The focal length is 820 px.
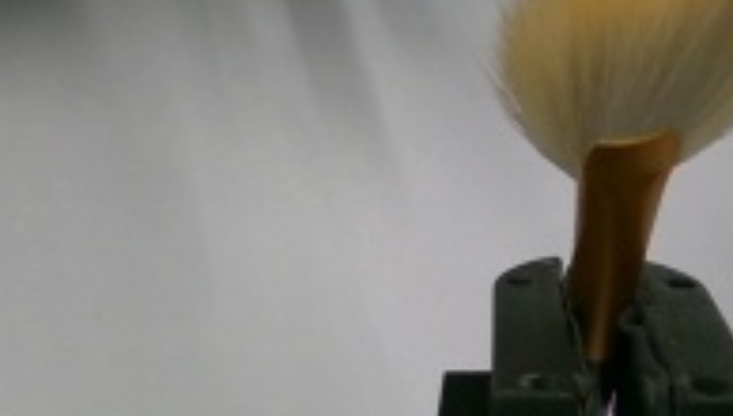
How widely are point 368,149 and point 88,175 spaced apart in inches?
4.41

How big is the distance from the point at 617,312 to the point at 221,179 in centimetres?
25.0

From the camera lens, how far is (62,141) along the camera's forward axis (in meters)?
0.356

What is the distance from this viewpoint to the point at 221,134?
33.6cm

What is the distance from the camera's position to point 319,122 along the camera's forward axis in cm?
32.5

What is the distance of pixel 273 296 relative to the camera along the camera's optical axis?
0.294m

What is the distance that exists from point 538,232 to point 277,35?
143mm

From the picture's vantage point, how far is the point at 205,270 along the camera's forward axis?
307 millimetres

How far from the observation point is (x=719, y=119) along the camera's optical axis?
0.078m

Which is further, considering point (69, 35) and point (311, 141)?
point (69, 35)

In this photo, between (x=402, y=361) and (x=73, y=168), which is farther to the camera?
(x=73, y=168)

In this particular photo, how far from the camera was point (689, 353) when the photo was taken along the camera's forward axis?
0.253 feet

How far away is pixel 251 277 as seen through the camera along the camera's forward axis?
0.987 ft

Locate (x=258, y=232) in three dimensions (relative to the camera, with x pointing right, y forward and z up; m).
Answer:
(-0.037, 0.309, -0.009)

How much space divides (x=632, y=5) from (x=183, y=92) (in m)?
0.293

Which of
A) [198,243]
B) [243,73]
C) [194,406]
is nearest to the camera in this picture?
[194,406]

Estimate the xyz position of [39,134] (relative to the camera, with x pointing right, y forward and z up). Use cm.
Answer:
(-12.9, 36.1, 2.9)

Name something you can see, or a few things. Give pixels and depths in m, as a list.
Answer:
- fan brush (666, 13): 0.075 m
